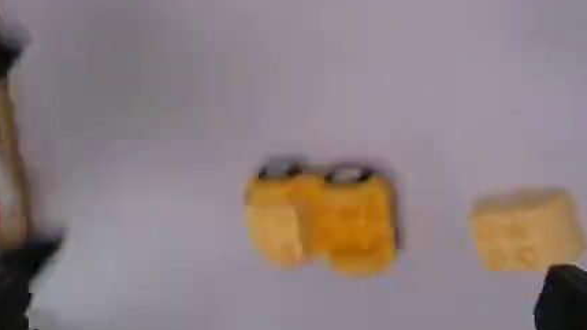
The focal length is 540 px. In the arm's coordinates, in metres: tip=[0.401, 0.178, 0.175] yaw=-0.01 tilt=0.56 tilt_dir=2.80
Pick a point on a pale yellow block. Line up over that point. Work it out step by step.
Pale yellow block: at (524, 229)
Spot straight below the gripper: (501, 70)
Offset right in the picture ≈ 0.021 m
Offset up in the picture ≈ -0.076 m
Picture right, in the arm's axes = (cos(yaw), sin(yaw)) = (cos(-0.01), sin(-0.01)) = (1.000, -0.010)
Picture up, in the arm's axes = (-sin(yaw), cos(yaw)) = (0.010, 1.000)
Move = offset right · picture right + offset up · picture up = 0.021 · (1.000, -0.010) + (-0.076) · (0.010, 1.000) = (0.020, -0.076) m
Goal = tip + move = (0.401, 0.178) + (0.020, -0.076) = (0.421, 0.102) m
Distance to move = √(0.020² + (-0.076)²) = 0.079 m
Lined up already (within 0.02 m)? 0.079 ≥ 0.02, so no
